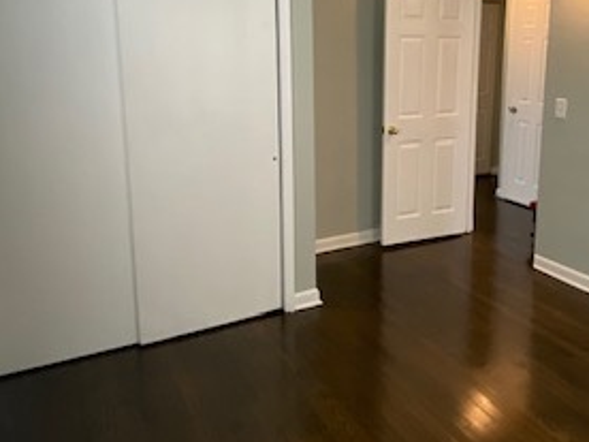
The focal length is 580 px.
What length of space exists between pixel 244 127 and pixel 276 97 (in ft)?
0.74

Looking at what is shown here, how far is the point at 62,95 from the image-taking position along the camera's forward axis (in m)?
2.63

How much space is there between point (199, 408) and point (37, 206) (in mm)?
1131

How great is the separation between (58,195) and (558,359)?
2.40 metres

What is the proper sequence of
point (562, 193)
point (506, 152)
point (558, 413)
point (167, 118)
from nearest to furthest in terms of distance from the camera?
point (558, 413)
point (167, 118)
point (562, 193)
point (506, 152)

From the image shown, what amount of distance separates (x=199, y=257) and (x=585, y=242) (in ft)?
7.21

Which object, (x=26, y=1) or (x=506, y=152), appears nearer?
(x=26, y=1)

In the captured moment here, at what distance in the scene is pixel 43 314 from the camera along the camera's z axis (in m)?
2.88

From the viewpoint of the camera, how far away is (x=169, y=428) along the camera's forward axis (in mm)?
2455

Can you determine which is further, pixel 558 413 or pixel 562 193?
pixel 562 193

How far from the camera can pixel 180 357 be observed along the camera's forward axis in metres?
2.96

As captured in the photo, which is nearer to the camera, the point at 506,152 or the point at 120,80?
the point at 120,80

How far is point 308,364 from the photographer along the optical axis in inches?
110

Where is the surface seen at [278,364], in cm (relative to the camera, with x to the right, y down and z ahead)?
(-5, 64, 282)

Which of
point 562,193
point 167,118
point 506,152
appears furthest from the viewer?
point 506,152

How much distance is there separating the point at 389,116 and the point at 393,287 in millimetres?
1186

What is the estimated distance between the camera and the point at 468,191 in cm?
431

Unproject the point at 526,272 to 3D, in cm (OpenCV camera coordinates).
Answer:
(151, 32, 364)

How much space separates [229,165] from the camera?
9.86 feet

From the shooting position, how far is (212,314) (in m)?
3.19

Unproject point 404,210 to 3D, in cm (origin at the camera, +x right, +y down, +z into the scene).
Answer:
(82, -10, 417)

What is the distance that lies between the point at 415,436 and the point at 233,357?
3.28 ft

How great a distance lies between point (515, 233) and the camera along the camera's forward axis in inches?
172
